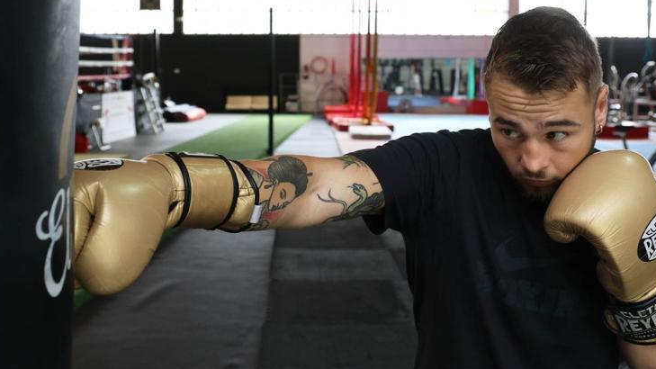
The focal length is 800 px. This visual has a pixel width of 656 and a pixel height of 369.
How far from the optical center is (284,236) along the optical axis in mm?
5759

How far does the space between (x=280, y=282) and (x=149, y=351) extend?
1.29 m

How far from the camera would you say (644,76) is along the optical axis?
14.7 m

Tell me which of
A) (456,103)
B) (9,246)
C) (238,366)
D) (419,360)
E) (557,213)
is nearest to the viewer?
(9,246)

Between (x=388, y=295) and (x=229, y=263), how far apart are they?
109cm

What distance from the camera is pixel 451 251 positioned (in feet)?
4.45

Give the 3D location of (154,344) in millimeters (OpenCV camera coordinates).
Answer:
(-730, 671, 3317)

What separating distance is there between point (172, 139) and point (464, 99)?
28.6 ft

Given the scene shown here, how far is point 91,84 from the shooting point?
11.4 meters

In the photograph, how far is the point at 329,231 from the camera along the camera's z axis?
5957mm

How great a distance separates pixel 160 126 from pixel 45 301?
1284 centimetres

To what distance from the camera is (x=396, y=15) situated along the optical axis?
19.4 metres

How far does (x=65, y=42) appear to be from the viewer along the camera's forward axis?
733 mm

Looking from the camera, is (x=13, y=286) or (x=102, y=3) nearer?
(x=13, y=286)

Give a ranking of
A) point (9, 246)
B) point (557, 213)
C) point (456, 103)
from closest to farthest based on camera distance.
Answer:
point (9, 246), point (557, 213), point (456, 103)

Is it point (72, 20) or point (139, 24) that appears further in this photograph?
point (139, 24)

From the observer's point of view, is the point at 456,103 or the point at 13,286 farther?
the point at 456,103

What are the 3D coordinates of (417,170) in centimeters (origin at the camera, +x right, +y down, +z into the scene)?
(15, -2, 136)

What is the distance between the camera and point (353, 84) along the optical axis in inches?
521

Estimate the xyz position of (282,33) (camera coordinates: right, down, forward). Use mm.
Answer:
(-1145, -3753, 19864)

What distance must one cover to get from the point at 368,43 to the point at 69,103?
841 centimetres

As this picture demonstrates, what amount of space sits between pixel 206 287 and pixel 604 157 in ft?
10.4

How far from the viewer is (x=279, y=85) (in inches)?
786
